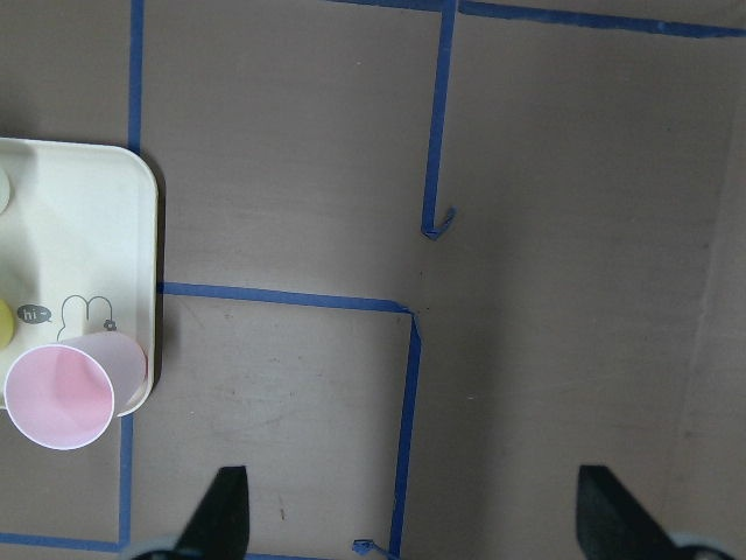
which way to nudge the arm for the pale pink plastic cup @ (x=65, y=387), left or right Should be left.
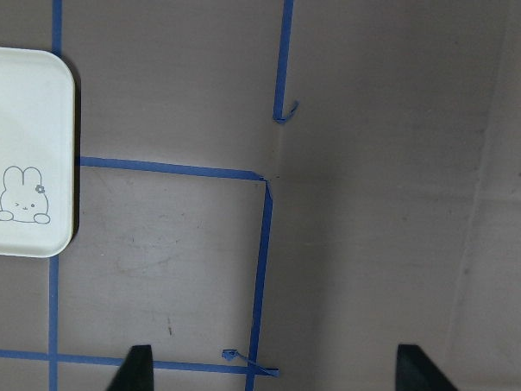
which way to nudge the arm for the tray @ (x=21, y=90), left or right Should be left.
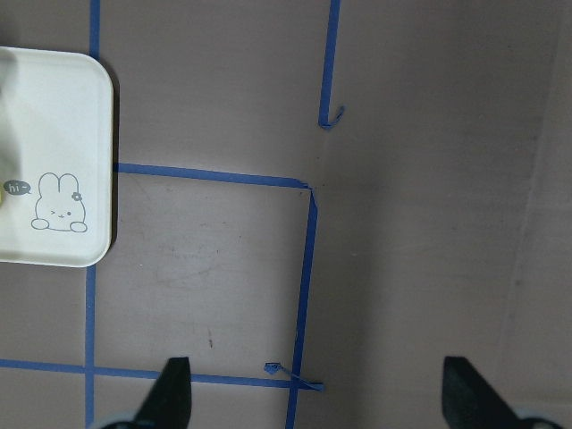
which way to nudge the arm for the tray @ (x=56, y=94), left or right Should be left.
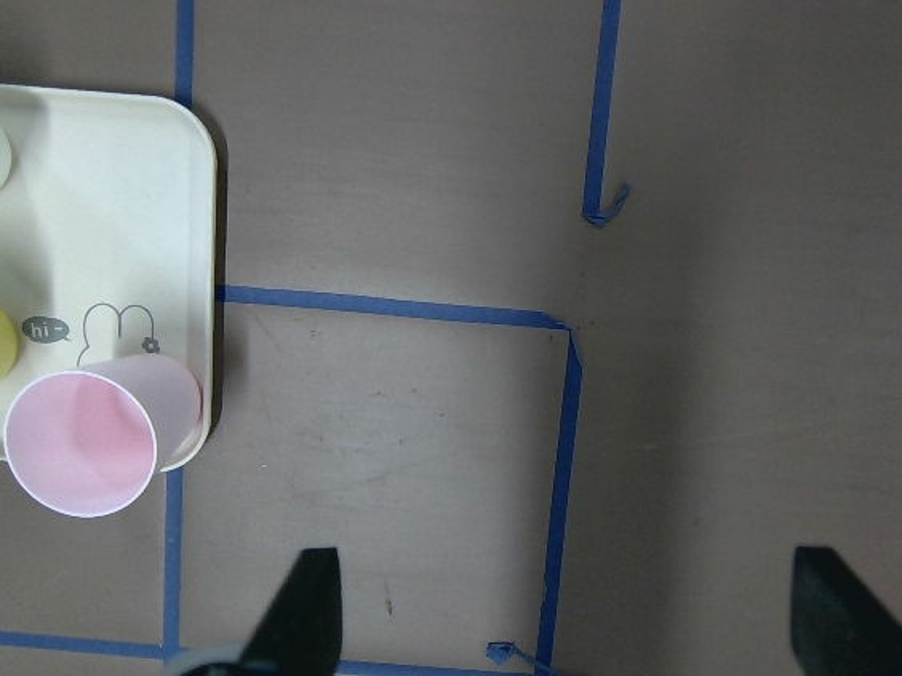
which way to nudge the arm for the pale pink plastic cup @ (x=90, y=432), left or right Should be left.
